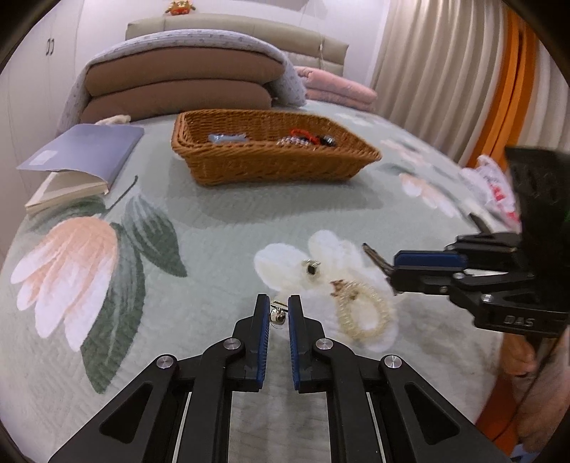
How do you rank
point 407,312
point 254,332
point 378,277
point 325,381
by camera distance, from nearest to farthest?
1. point 325,381
2. point 254,332
3. point 407,312
4. point 378,277

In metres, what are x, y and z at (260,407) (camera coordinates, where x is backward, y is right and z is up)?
(-0.109, -0.012, -0.102)

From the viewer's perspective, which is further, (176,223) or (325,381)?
(176,223)

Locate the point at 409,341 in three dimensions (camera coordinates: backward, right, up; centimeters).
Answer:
(-15.6, 11.3, -8.5)

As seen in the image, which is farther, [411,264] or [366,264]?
[366,264]

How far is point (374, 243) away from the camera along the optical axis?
240 mm

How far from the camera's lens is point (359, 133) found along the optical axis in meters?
0.667

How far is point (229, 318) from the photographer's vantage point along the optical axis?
15.0 cm

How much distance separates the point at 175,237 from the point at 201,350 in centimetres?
11.2

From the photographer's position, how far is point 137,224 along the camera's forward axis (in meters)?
0.194

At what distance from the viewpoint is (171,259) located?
175 millimetres

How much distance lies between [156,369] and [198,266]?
12.2 cm

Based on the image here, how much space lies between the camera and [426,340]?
0.513 ft

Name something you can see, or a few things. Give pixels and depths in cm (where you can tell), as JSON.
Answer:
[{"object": "hair clip", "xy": [374, 258]}, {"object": "small dark-stoned silver ring", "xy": [312, 267]}, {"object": "small silver metal clip", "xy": [277, 312], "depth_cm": 15.5}, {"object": "brown woven wicker basket", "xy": [271, 167], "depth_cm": 26.1}, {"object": "lavender-covered open book", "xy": [82, 157]}, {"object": "coiled gold-coloured bracelet", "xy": [360, 313]}]

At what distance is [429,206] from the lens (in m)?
0.355

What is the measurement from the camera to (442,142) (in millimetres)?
1354

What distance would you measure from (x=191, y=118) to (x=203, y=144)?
166 millimetres

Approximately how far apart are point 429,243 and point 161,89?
28.61 inches
